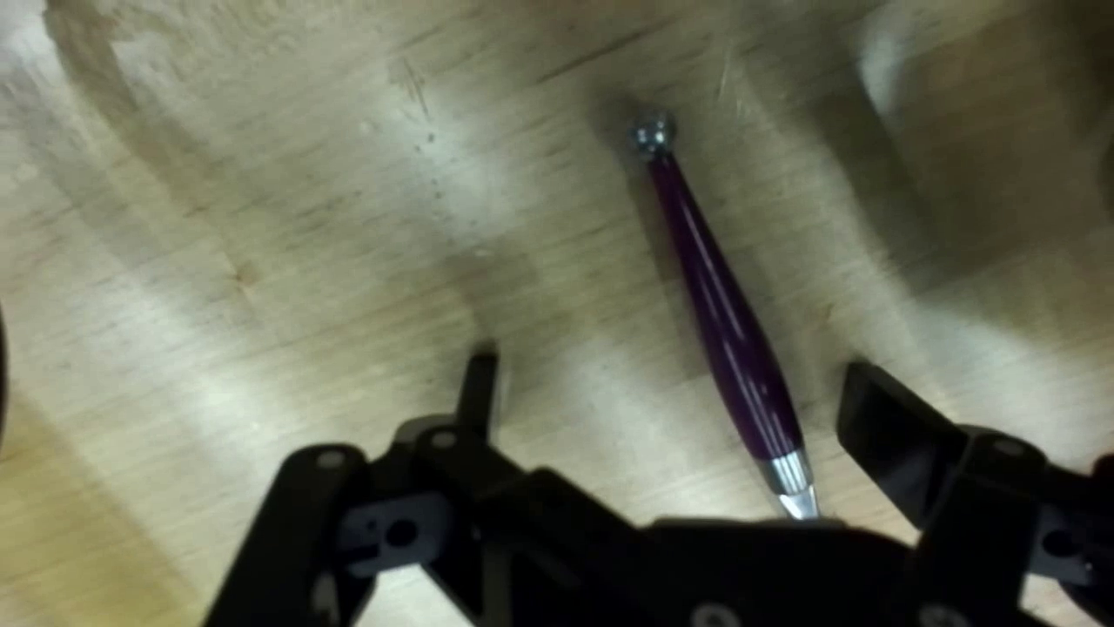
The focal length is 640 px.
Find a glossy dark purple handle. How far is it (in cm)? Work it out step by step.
Location: (731, 340)
Opposite edges: (699, 329), (750, 308)
Span in pixels = sqrt((750 - 699)**2 + (329 - 308)**2) = 55 px
Physical span ~ 1.2 cm
Depth = focal length * physical span / span in pixels = 640 * 1.2 / 55 = 14.0 cm
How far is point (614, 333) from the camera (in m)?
0.153
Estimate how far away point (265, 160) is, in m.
0.140
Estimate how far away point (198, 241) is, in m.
0.146
